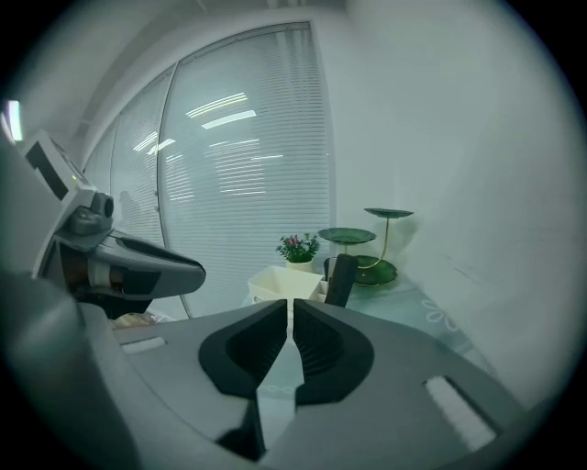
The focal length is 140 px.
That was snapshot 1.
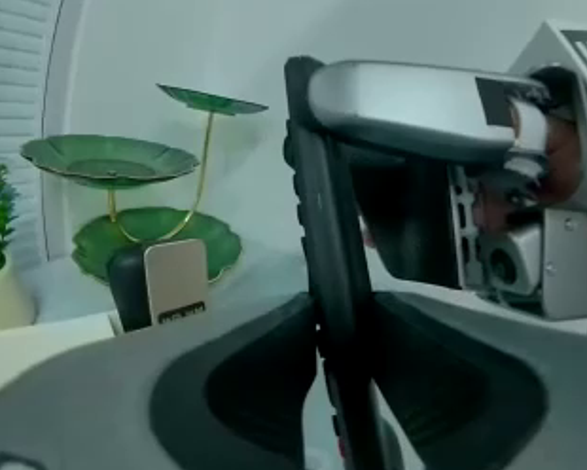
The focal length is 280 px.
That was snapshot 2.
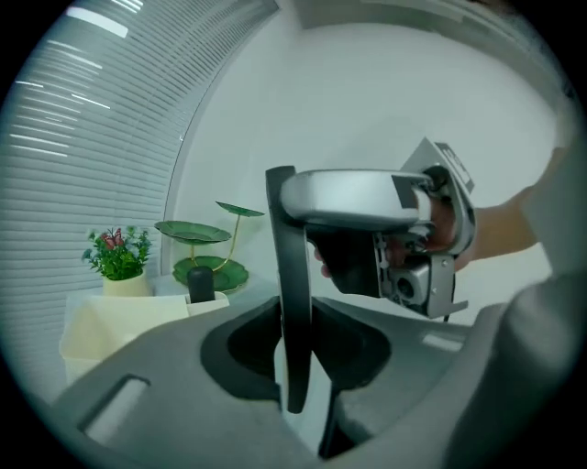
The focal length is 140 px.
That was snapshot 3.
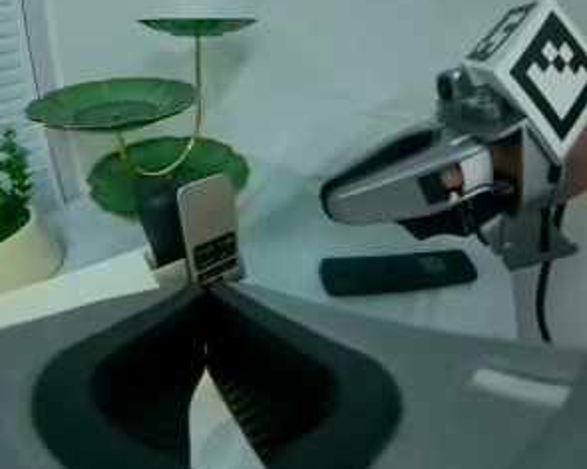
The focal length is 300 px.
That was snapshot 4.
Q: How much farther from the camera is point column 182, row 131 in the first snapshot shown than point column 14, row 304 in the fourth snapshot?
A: 434 millimetres
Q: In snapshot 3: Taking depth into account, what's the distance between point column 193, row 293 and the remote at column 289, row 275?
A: 204 millimetres
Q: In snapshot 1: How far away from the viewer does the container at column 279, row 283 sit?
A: 444 millimetres
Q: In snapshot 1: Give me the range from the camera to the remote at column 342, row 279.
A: 264 millimetres
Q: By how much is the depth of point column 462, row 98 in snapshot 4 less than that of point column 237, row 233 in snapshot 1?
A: 508 millimetres
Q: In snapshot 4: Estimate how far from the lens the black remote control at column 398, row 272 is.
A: 367 millimetres
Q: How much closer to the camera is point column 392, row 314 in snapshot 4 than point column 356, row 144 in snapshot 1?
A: 169 millimetres
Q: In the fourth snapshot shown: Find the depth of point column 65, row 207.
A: 382 millimetres
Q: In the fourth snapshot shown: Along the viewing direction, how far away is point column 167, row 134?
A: 518 millimetres
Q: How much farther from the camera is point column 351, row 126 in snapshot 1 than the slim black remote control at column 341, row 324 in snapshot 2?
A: 392 millimetres
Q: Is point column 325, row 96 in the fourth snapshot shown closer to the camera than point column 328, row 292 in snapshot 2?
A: No
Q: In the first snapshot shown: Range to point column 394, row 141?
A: 466 millimetres
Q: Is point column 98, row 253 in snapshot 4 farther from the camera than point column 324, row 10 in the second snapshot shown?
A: No
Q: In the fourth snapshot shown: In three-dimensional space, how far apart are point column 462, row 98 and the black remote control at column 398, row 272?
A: 225 millimetres
